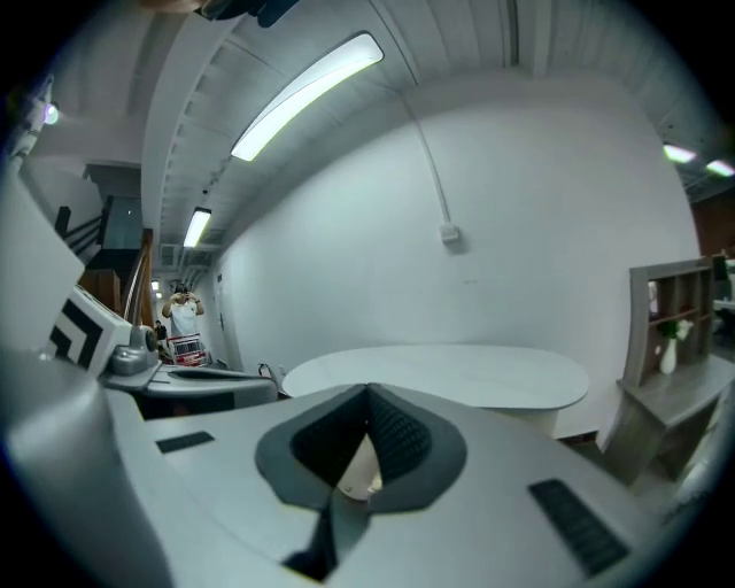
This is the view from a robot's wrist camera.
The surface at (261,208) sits 166.9 centimetres from the camera.
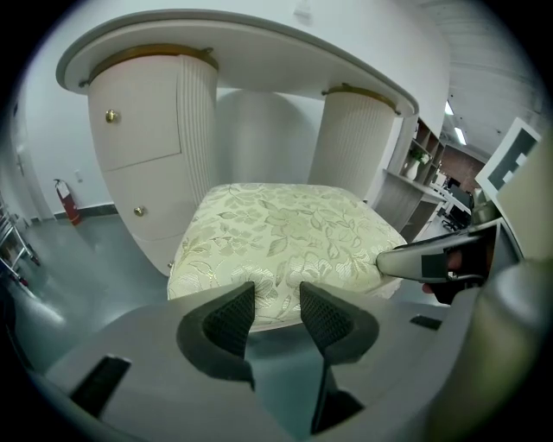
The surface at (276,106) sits 56.8 centimetres from the camera.
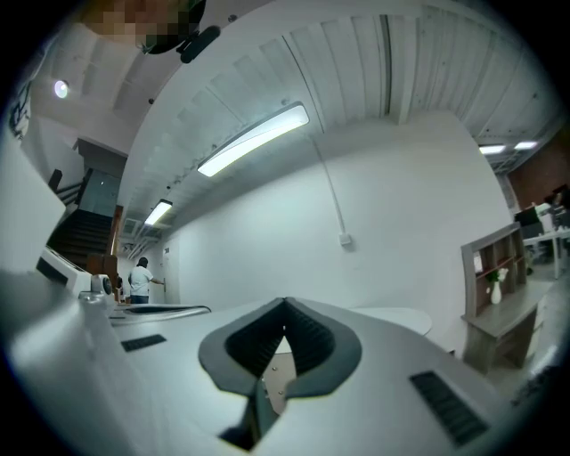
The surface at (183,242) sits 217.3 centimetres from the camera.
